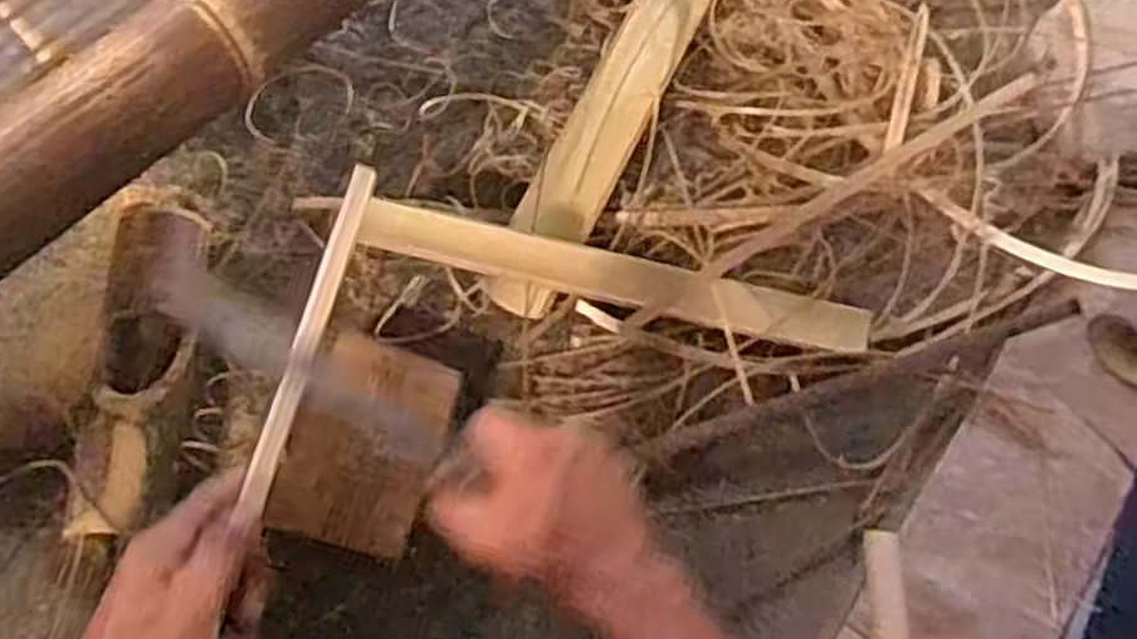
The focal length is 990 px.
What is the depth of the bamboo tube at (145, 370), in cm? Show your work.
Endpoints: (176, 204), (111, 537)
Physical span ≈ 29.3 cm
Span in pixels = √((176 − 111)² + (537 − 204)²) = 339 px
Depth = focal length × physical span ÷ span in pixels = 990 × 29.3 ÷ 339 = 85.6 cm
